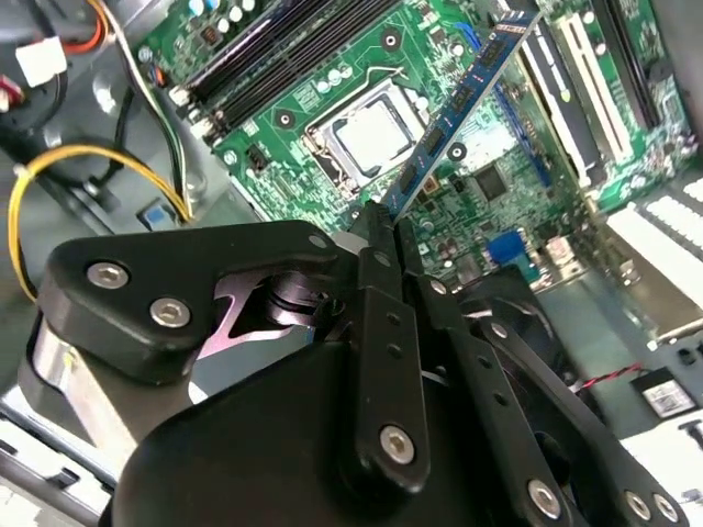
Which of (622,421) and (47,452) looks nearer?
(622,421)

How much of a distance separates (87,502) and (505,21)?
27.6 cm

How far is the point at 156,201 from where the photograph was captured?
0.995ft

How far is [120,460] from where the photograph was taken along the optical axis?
68 mm

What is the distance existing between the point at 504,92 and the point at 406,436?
0.698 ft

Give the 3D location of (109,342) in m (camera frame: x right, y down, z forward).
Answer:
(-0.039, 0.013, 0.070)

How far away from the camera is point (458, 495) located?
69 mm

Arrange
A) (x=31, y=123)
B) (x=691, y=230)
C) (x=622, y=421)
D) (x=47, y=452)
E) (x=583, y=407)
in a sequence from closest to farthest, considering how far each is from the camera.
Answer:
1. (x=583, y=407)
2. (x=622, y=421)
3. (x=47, y=452)
4. (x=691, y=230)
5. (x=31, y=123)

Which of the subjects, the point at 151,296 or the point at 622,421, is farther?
the point at 622,421

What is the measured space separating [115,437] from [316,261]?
0.058m

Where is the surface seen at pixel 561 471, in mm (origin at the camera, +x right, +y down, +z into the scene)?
(45, 45, 92)

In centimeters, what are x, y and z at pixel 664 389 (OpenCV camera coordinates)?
(12.0, 5.0, 16.5)

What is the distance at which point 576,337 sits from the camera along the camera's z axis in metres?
0.226

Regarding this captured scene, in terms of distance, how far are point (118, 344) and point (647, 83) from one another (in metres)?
0.283

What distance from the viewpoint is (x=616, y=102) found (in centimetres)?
24.1

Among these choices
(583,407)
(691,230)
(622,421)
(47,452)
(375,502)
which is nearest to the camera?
(375,502)

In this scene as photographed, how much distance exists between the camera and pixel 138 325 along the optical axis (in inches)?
2.72

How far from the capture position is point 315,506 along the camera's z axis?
0.058 metres

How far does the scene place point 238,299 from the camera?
0.100m

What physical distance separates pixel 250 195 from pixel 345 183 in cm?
6.3

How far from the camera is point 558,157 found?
202mm

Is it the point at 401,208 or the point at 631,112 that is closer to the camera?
the point at 401,208

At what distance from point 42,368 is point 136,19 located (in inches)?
9.25
